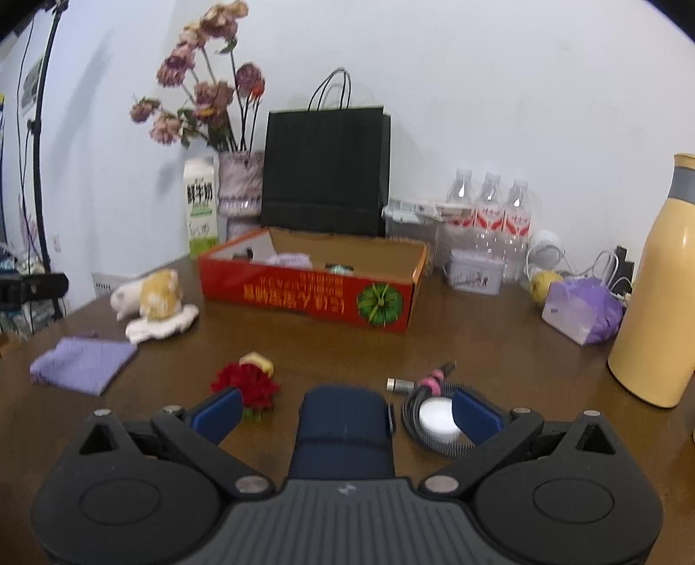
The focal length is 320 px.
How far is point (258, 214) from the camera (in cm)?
65.9
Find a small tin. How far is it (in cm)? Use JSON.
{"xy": [474, 272], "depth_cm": 55.3}
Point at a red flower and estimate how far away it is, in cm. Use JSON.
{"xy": [248, 387], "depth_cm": 25.7}
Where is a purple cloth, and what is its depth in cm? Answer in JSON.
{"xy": [83, 365], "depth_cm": 28.4}
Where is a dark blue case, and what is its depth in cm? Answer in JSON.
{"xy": [343, 435], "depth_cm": 21.6}
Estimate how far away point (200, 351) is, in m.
0.347
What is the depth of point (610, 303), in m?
0.400
